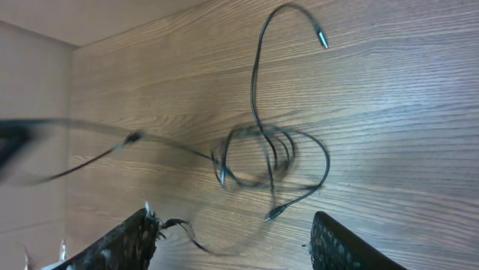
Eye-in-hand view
The gripper's remaining advance to be level with the small plug @ (275, 212) is 0.27 m.
To center on the small plug @ (275, 212), the arm must translate right.
